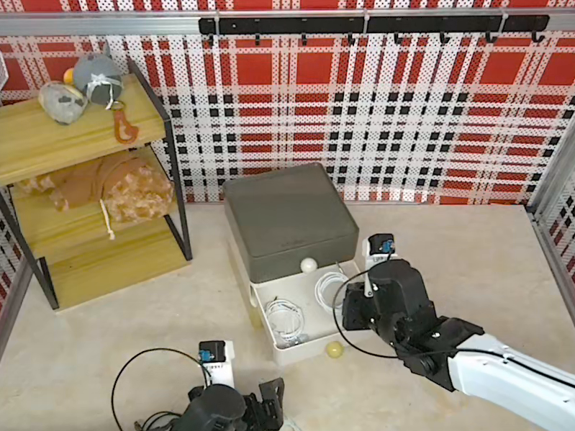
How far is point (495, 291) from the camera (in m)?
1.098
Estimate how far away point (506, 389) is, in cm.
55.4
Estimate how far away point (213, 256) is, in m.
1.155
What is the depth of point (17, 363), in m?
0.995
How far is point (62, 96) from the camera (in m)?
0.852
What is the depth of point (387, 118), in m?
1.114
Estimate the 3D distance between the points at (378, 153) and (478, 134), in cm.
21.4
